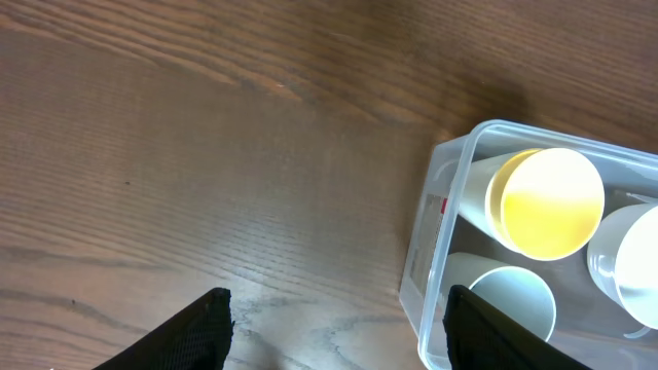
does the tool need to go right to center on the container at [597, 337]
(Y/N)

Y

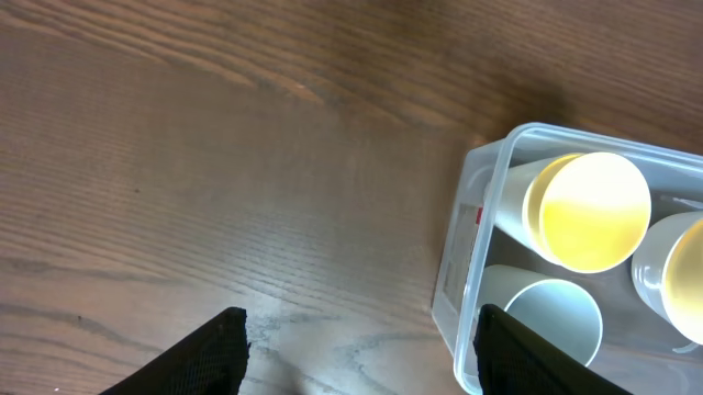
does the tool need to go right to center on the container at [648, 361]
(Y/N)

Y

